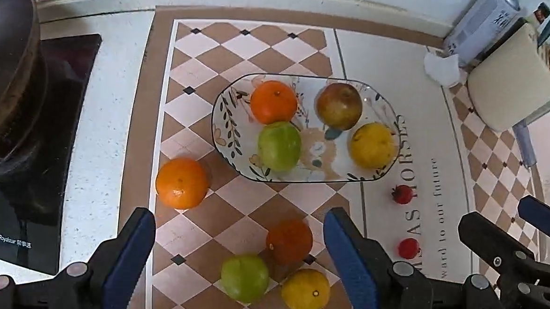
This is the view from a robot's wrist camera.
**Does the large orange at pixel (182,183) fit in 10 centimetres of space side to side?
A: Yes
B: No**
A

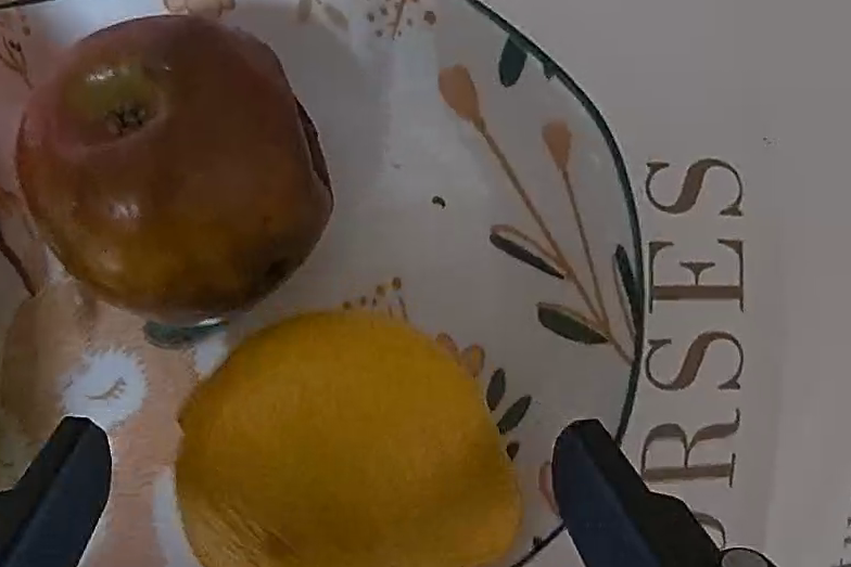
**Does the brownish pear-like fruit fit in 2.6 centimetres of space side to side?
A: No
B: Yes**
A

